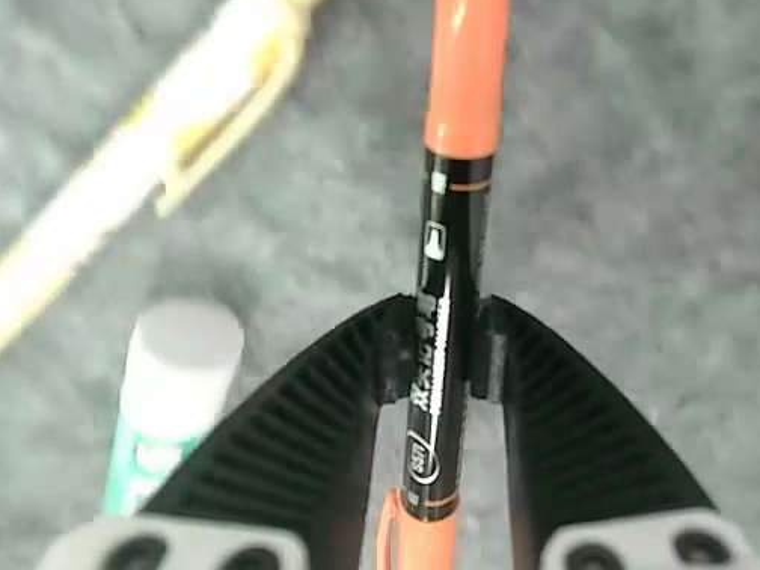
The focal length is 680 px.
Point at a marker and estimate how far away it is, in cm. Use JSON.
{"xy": [471, 26], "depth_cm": 10.0}
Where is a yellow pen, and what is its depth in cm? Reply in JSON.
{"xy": [226, 80], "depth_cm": 11.5}
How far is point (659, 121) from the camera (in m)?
0.122
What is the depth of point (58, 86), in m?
0.119
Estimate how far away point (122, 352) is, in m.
0.161
